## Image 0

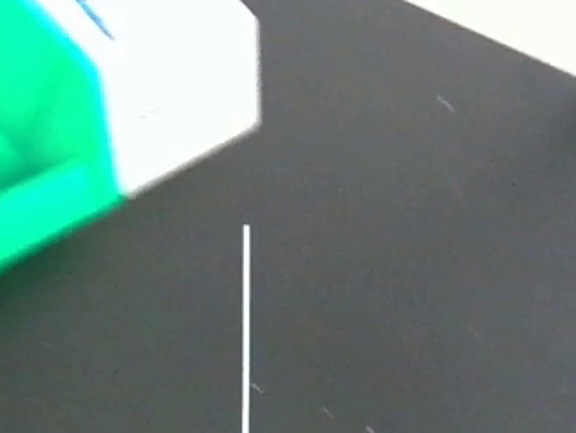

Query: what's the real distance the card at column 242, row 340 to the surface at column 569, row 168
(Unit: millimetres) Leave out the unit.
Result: 478
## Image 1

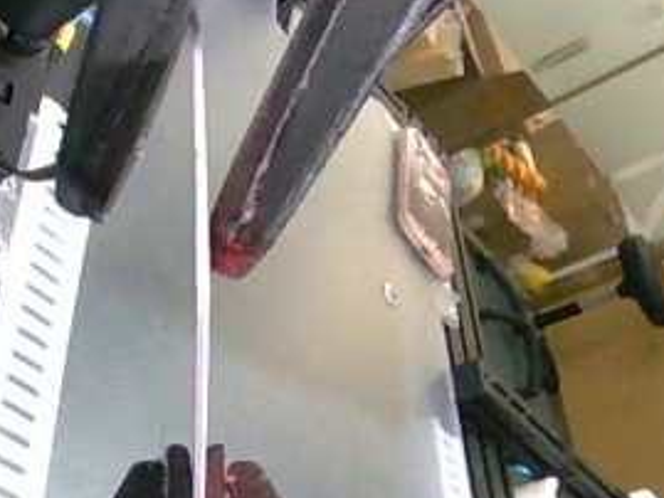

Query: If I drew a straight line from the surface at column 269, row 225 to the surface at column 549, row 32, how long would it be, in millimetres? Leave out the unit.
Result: 3635
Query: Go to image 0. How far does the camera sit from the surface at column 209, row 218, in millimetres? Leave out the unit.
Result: 414
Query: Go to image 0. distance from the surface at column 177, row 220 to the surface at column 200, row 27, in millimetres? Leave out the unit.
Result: 117
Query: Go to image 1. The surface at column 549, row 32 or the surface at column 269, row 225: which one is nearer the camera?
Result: surface at column 269, row 225
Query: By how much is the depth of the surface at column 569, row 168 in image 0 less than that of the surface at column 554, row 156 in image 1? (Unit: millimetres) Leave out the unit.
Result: 3041
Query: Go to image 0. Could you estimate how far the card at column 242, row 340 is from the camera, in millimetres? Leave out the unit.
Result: 375
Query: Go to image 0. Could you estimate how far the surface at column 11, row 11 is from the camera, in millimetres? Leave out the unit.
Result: 323
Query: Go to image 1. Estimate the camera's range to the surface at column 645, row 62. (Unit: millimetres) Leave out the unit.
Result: 3657
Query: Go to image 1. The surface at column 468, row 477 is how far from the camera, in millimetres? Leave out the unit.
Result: 722
